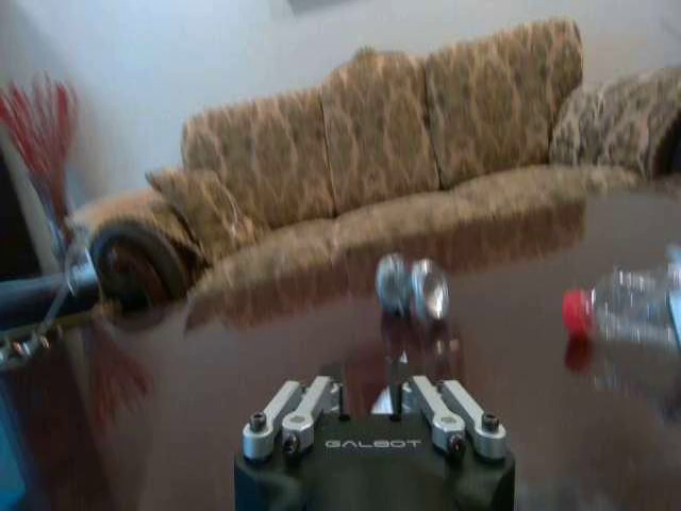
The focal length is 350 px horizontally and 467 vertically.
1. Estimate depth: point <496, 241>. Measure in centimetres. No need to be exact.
66 centimetres
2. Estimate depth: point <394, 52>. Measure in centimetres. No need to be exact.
178 centimetres
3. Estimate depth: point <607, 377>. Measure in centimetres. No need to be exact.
28 centimetres
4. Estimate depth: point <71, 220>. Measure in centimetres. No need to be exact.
169 centimetres
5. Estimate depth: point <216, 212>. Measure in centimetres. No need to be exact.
143 centimetres
